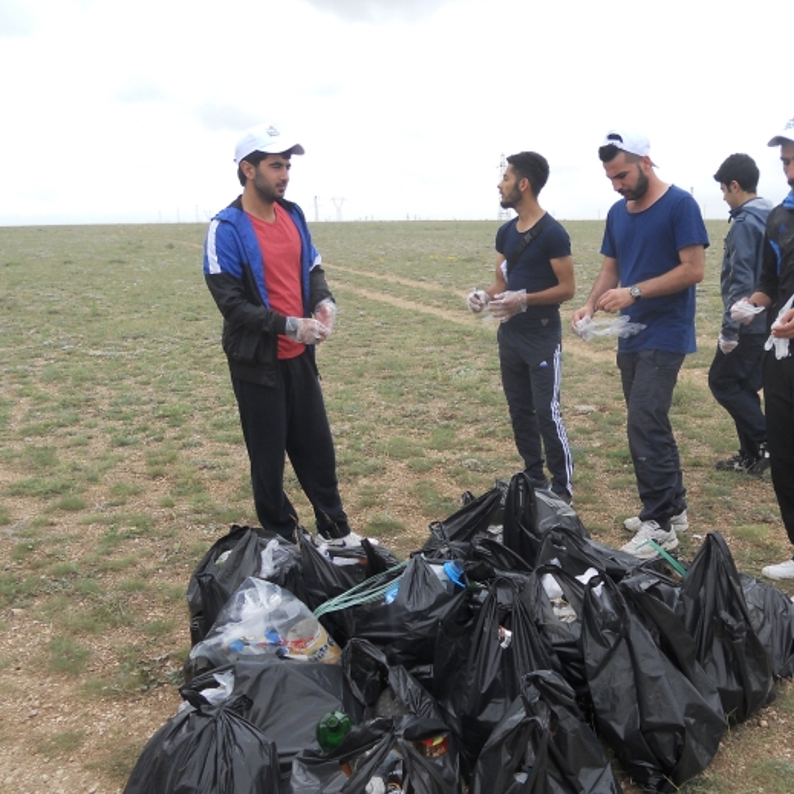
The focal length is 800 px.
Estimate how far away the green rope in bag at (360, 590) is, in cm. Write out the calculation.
Opposite edges: (312, 611), (406, 565)
Real size ≈ 42.8 cm
Size in the image = sqrt((406 - 312)^2 + (611 - 565)^2) = 105 px
Depth = focal length * real size / size in the image = 800 * 42.8 / 105 = 326.1 cm
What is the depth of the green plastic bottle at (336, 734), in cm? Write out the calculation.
Opposite edges: (347, 714), (323, 751)
Real size ≈ 13.8 cm
Size in the image = sqrt((347 - 323)^2 + (751 - 714)^2) = 44 px
Depth = focal length * real size / size in the image = 800 * 13.8 / 44 = 250.9 cm
